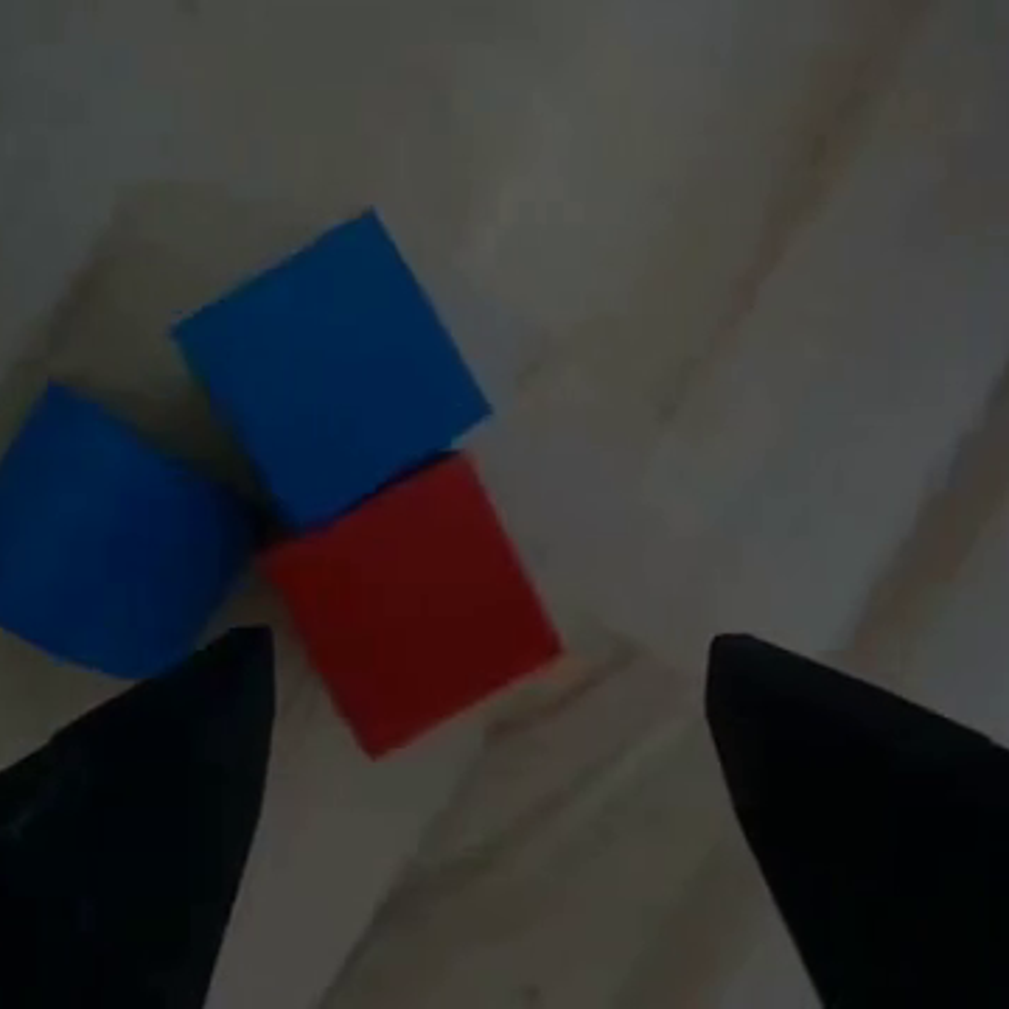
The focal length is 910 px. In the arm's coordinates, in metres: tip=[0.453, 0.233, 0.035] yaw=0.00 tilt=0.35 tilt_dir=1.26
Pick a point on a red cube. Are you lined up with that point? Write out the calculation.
Red cube: at (413, 595)
Spot straight below the gripper: (483, 647)
Gap right in the image ≈ -0.009 m
Gap up in the image ≈ 0.008 m
Image right, in the arm's axes = (cos(yaw), sin(yaw)) = (cos(0.00), sin(0.00)) = (1.000, 0.000)
Image up, in the arm's axes = (-sin(yaw), cos(yaw)) = (0.000, 1.000)
Move = gap right × image right + gap up × image up = -0.009 × (1.000, 0.000) + 0.008 × (0.000, 1.000) = (-0.009, 0.008) m
Target = tip + move = (0.453, 0.233) + (-0.009, 0.008) = (0.444, 0.241) m
Length of the move = √((-0.009)² + 0.008²) = 0.012 m
Lined up (within 0.02 m)? 0.012 < 0.02, so yes
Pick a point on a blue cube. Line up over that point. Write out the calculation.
Blue cube: at (332, 365)
Spot straight below the gripper: (483, 647)
Gap right in the image ≈ -0.020 m
Gap up in the image ≈ 0.038 m
Image right, in the arm's axes = (cos(yaw), sin(yaw)) = (cos(0.00), sin(0.00)) = (1.000, 0.000)
Image up, in the arm's axes = (-sin(yaw), cos(yaw)) = (0.000, 1.000)
Move = gap right × image right + gap up × image up = -0.020 × (1.000, 0.000) + 0.038 × (0.000, 1.000) = (-0.020, 0.038) m
Target = tip + move = (0.453, 0.233) + (-0.020, 0.038) = (0.433, 0.271) m
Length of the move = √((-0.020)² + 0.038²) = 0.043 m
Already lined up (within 0.02 m)? 0.043 ≥ 0.02, so no
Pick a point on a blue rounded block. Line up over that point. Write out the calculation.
Blue rounded block: at (93, 533)
Spot straight below the gripper: (483, 647)
Gap right in the image ≈ -0.052 m
Gap up in the image ≈ 0.016 m
Image right, in the arm's axes = (cos(yaw), sin(yaw)) = (cos(0.00), sin(0.00)) = (1.000, 0.000)
Image up, in the arm's axes = (-sin(yaw), cos(yaw)) = (0.000, 1.000)
Move = gap right × image right + gap up × image up = -0.052 × (1.000, 0.000) + 0.016 × (0.000, 1.000) = (-0.052, 0.016) m
Target = tip + move = (0.453, 0.233) + (-0.052, 0.016) = (0.401, 0.249) m
Length of the move = √((-0.052)² + 0.016²) = 0.054 m
Already lined up (within 0.02 m)? 0.054 ≥ 0.02, so no
